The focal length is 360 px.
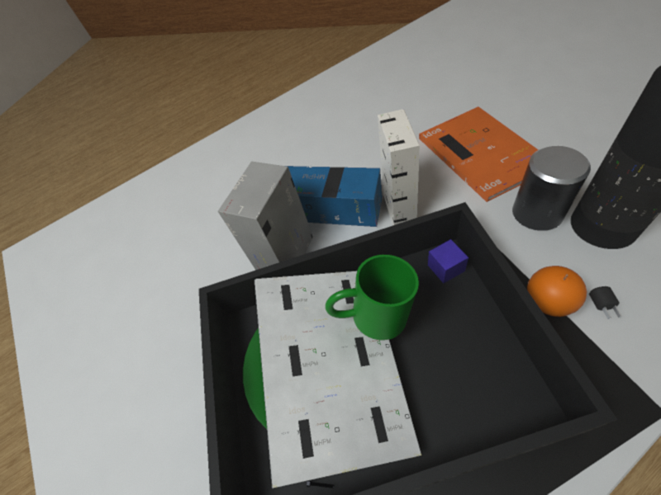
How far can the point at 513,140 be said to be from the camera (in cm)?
66.4

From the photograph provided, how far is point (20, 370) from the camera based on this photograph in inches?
22.66

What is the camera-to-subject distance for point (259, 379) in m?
0.485

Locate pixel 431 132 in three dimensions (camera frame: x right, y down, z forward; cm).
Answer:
(19.9, -22.7, 71.4)

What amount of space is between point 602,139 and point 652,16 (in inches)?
18.20

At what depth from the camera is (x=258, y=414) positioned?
454 millimetres

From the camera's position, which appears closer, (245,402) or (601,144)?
(245,402)

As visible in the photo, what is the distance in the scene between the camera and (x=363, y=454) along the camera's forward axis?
38.6cm

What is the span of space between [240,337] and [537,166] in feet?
1.589

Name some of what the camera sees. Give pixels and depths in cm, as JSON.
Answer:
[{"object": "plug", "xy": [605, 300], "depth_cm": 46.2}, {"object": "box", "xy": [339, 194], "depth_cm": 58.0}, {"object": "book", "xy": [326, 384], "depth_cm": 42.0}]

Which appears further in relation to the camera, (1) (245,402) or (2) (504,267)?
(1) (245,402)

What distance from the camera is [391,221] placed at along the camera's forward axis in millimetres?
621

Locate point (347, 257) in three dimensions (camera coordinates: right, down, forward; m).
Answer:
(0.025, 0.015, 0.532)

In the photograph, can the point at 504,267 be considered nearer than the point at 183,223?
Yes

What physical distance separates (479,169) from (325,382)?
1.487ft

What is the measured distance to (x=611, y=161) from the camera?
449mm

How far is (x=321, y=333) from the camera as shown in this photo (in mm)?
453

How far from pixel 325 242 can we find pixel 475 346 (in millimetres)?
283
